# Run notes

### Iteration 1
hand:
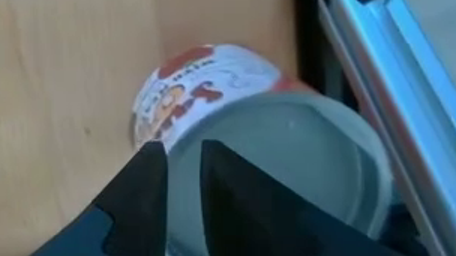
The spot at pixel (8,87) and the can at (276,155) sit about 3.6in from each other.
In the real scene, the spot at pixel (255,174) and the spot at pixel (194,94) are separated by 1.8in, point to point.
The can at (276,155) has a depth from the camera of 5.4in.
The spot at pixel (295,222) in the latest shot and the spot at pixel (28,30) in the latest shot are 4.6in apart.

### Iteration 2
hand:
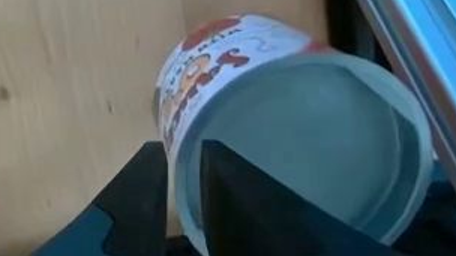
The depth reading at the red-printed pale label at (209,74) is 4.9in.

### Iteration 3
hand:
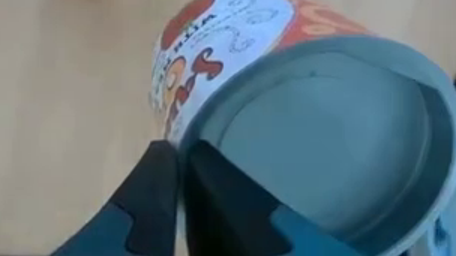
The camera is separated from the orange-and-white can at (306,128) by 5.0in.
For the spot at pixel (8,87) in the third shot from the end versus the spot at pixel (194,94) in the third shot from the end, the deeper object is the spot at pixel (8,87) in the third shot from the end.
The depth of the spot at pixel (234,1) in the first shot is 6.6in.
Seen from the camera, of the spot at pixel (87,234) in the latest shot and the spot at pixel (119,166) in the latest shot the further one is the spot at pixel (119,166) in the latest shot.
